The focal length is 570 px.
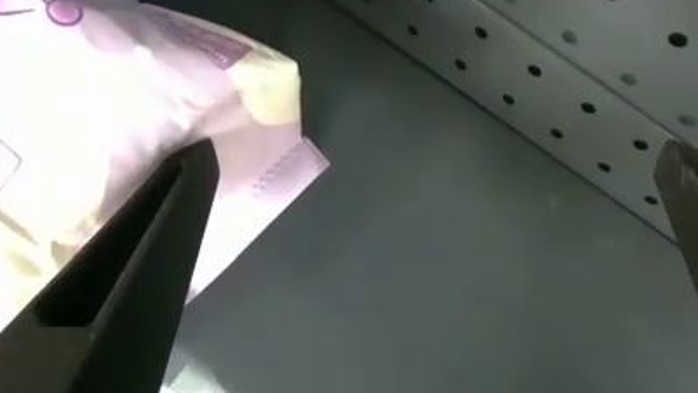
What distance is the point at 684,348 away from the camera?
223 millimetres

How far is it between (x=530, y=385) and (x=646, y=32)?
0.130 meters

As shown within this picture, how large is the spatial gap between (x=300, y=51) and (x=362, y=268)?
0.092 meters

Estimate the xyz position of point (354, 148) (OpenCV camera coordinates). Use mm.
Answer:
(3, -19, 226)

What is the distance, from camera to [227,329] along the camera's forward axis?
201 mm

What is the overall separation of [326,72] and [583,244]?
12.6 centimetres

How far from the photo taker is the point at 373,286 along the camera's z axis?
213mm

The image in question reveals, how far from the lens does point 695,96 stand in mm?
167

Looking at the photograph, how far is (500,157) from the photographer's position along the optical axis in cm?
23.3

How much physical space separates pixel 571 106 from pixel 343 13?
0.102 m

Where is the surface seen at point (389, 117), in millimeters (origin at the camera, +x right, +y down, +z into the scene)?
(17, -32, 232)

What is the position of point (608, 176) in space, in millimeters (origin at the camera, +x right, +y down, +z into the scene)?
(103, -8, 220)

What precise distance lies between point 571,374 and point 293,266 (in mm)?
113

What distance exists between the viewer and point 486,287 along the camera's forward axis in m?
0.219

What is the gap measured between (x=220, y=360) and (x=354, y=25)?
0.464 feet

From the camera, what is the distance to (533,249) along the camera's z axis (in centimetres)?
22.6

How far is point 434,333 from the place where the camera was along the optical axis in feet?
0.693

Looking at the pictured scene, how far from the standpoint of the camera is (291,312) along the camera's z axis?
0.206 meters
